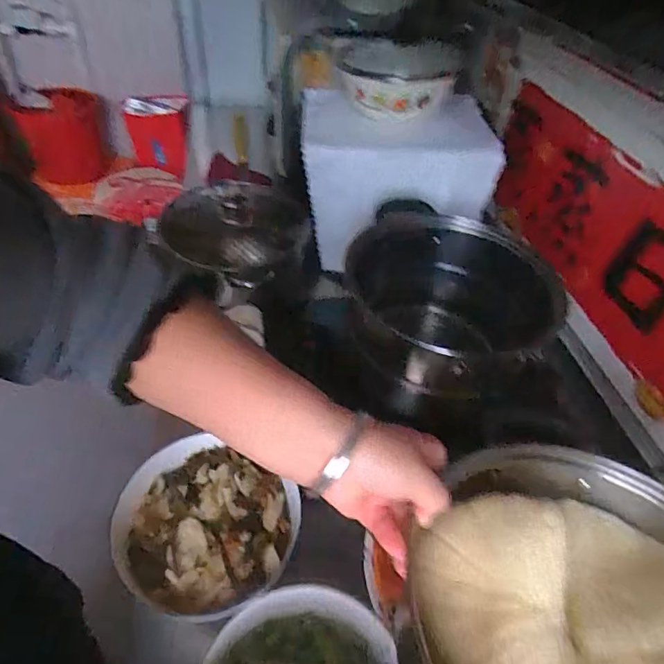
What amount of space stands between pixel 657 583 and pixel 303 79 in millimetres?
932

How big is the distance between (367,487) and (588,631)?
182 millimetres

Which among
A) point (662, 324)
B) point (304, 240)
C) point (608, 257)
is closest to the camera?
point (662, 324)

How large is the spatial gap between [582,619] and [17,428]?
28.49 inches

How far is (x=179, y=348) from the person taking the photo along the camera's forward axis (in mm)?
300

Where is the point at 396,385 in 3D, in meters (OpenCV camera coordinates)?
(0.075, 0.063, 0.544)

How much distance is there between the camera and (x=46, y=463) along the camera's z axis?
2.258 ft

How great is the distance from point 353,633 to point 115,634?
49.1 cm

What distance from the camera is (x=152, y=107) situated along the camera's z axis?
196.4 centimetres

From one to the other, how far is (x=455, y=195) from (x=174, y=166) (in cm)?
171.2

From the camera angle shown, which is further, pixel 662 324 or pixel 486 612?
pixel 662 324

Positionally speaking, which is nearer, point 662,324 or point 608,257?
point 662,324

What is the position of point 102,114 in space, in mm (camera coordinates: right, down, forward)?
(-920, -873, 1857)

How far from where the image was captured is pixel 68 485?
69.7 centimetres

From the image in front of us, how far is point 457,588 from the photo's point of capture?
30.1cm

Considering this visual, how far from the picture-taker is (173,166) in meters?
2.12

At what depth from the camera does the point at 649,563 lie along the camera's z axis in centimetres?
34.8

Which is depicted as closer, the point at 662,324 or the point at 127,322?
the point at 127,322

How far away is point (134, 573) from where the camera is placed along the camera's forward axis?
414mm

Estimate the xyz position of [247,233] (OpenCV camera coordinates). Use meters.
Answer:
(-0.145, -0.168, 0.790)

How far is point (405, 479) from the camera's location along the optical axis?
299 millimetres

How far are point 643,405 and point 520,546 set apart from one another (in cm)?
38.3

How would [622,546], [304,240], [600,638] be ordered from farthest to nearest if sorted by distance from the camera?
1. [304,240]
2. [622,546]
3. [600,638]
